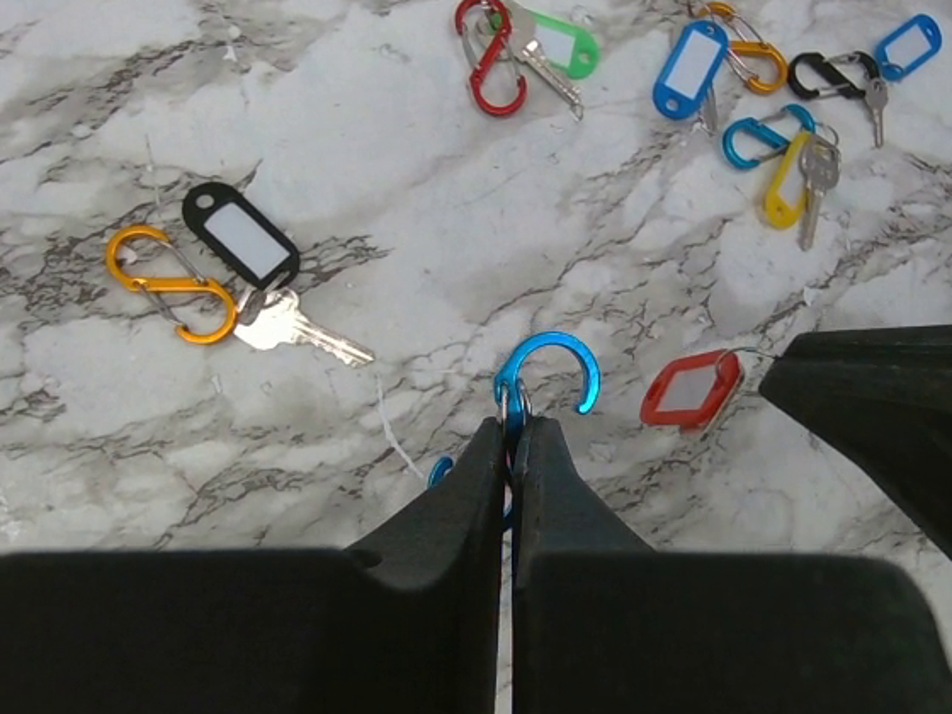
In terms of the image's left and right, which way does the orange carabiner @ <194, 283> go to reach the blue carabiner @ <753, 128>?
right

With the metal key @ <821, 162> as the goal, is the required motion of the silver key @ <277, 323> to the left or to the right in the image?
right

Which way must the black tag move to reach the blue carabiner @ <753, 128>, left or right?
right

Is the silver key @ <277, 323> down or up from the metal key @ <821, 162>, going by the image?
down

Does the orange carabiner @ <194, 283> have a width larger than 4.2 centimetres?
Nope.

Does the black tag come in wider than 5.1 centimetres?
Nope.

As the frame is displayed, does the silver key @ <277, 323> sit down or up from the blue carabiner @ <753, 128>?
down

